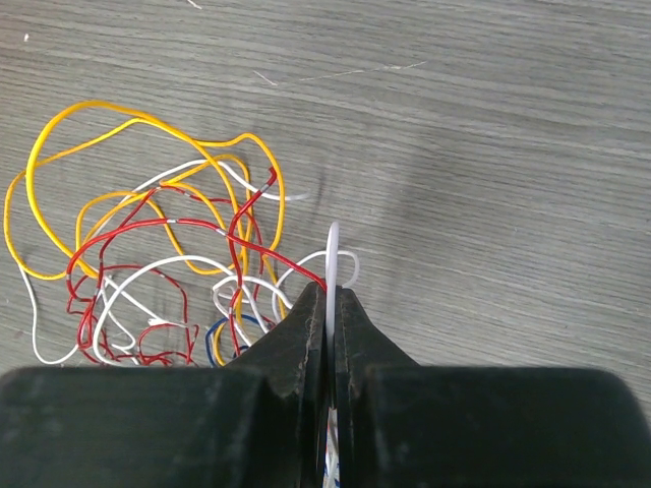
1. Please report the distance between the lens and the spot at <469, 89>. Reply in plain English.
Depth: 18.6 centimetres.
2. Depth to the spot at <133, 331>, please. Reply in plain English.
The depth is 26.4 centimetres.
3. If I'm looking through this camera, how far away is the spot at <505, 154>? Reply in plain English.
19.0 centimetres.
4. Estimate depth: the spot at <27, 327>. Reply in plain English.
28.3 centimetres.
